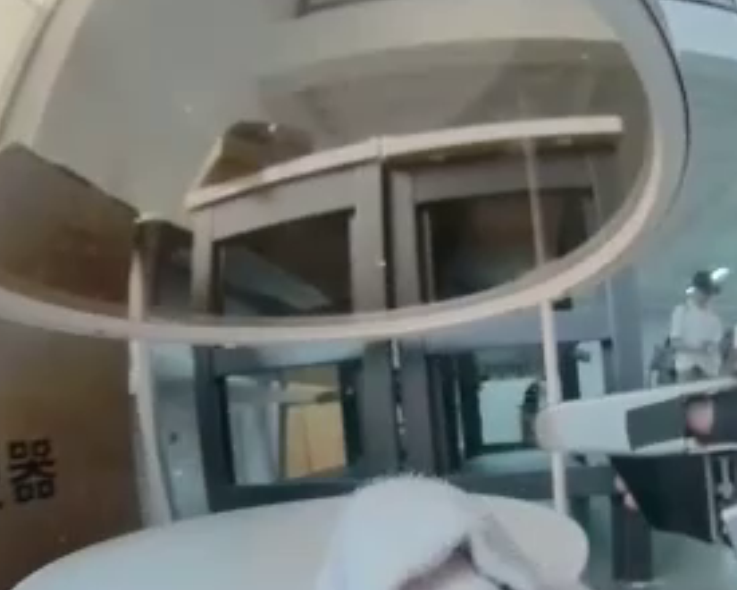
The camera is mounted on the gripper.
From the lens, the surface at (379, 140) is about 74.8 centimeters away.
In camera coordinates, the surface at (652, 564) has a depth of 42.8 centimeters.
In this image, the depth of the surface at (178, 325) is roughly 57.6 centimeters.
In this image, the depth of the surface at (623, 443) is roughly 15.3 centimeters.
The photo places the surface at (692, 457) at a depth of 15.5 centimeters.
